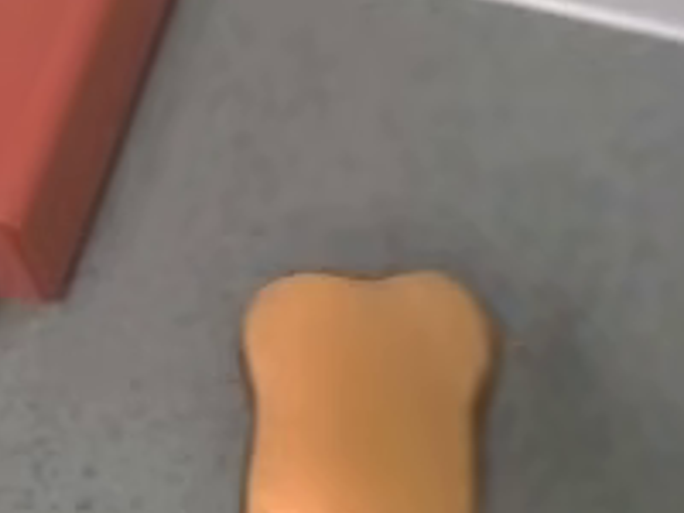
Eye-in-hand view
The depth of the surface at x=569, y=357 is 45 cm.
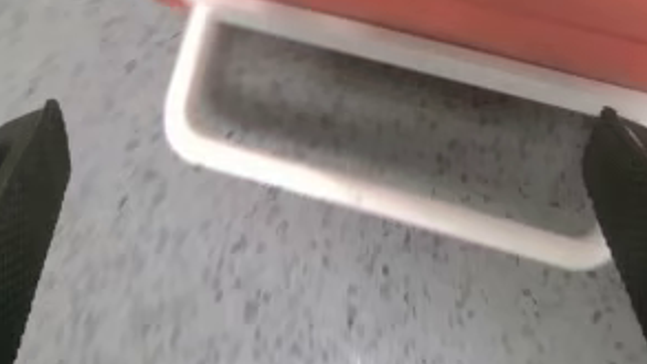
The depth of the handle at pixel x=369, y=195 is 23 cm.
